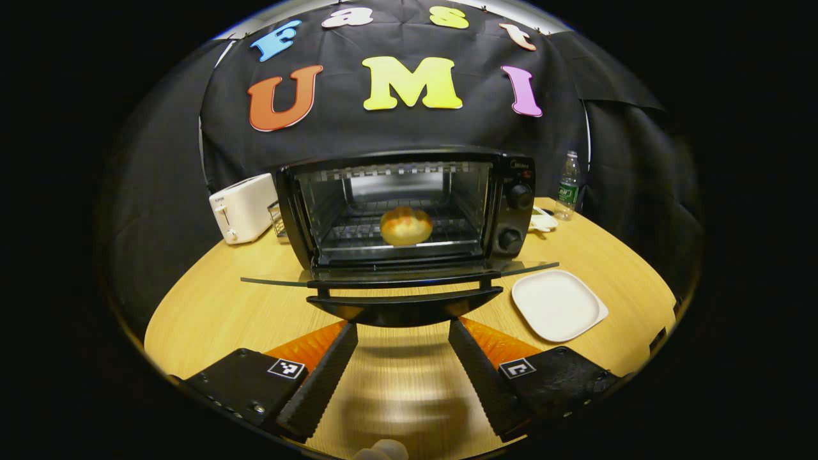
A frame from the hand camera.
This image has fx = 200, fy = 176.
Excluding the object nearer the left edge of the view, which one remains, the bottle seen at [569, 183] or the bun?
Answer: the bottle
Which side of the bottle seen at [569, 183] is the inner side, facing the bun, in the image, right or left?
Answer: left
